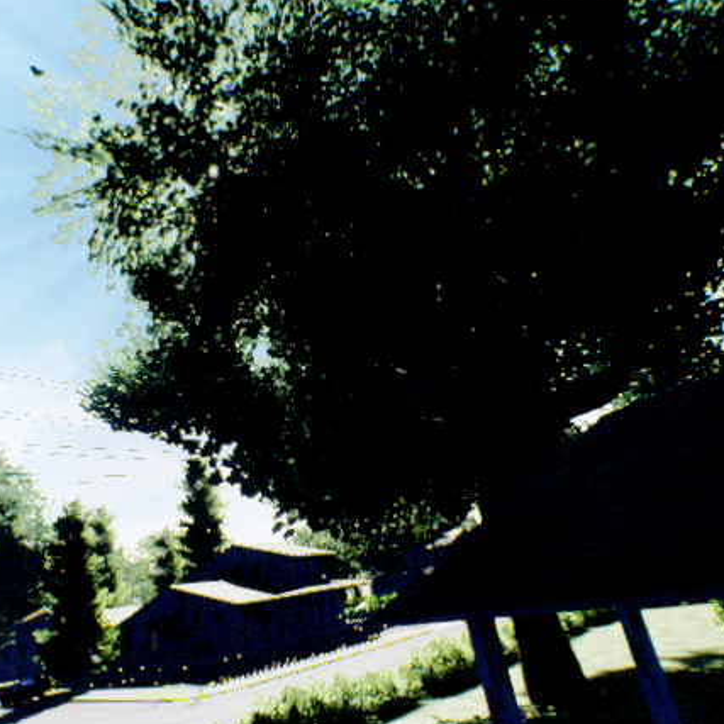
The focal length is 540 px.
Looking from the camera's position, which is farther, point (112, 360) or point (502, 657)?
point (112, 360)

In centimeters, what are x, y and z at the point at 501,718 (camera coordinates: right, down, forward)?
(118, 311, 471)

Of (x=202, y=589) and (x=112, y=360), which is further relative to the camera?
(x=202, y=589)

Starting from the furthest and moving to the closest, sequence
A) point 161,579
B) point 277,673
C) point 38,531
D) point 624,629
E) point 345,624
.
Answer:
point 161,579, point 38,531, point 345,624, point 277,673, point 624,629

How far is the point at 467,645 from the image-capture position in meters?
21.5

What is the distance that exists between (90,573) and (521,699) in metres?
41.8

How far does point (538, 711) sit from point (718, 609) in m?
11.7

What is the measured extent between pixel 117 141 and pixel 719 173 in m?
17.5

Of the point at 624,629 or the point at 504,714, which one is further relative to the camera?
the point at 624,629

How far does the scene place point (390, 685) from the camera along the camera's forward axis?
1743 centimetres

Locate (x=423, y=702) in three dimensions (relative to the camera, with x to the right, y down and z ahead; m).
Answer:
(1.95, 11.43, 17.82)

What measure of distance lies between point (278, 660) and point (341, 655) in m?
4.07

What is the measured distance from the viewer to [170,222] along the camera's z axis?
1177cm

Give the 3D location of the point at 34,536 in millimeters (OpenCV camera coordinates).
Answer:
(-44272, 23682, 67066)

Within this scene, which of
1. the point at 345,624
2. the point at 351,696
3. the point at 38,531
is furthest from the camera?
the point at 38,531

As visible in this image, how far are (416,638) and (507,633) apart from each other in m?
15.8

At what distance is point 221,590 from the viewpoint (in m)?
43.3

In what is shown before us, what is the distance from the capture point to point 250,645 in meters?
41.2

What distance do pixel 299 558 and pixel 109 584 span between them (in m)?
33.9

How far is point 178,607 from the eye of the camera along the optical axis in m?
41.9

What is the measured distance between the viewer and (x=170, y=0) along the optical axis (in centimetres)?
1393

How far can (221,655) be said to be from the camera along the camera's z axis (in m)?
39.5

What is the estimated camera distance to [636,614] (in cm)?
648
